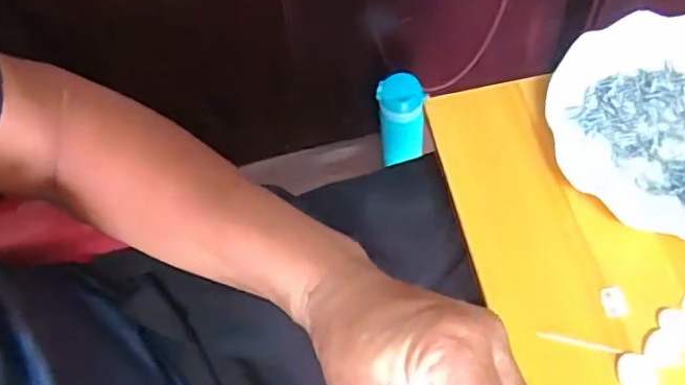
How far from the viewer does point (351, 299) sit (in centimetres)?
28.4

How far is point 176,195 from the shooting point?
1.104 ft

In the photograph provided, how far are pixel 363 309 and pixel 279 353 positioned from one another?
0.161m

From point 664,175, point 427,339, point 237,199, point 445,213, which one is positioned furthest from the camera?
point 445,213

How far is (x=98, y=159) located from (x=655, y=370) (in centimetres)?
34.4

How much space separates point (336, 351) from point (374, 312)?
0.95 inches

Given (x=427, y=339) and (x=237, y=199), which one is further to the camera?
(x=237, y=199)

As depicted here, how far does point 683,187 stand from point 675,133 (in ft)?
0.156

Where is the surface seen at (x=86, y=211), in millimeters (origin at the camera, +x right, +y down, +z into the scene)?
(-154, 11, 369)

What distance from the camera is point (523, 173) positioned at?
426 mm

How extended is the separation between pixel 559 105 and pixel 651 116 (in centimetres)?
6.9

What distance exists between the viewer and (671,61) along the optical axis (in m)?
0.443

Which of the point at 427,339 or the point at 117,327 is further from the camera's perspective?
the point at 117,327

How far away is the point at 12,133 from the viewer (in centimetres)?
32.6

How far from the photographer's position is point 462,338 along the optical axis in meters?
0.244

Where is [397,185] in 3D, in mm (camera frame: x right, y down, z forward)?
(45, -6, 492)

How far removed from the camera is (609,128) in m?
0.421

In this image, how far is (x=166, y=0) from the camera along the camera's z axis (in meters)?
0.904

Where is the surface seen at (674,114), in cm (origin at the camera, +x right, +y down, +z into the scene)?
(23.7, -5.6, 42.4)

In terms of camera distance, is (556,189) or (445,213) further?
(445,213)

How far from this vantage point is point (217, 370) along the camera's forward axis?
1.355 ft

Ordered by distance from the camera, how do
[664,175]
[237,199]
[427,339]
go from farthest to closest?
[664,175] > [237,199] > [427,339]

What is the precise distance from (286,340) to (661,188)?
275 millimetres
